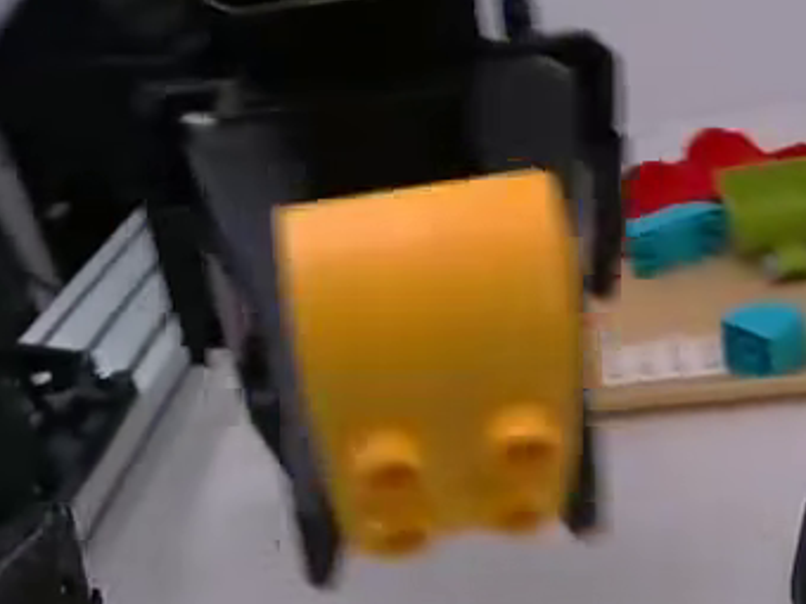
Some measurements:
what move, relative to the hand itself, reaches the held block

0.0 cm left, then 1.4 cm up, then 1.5 cm forward

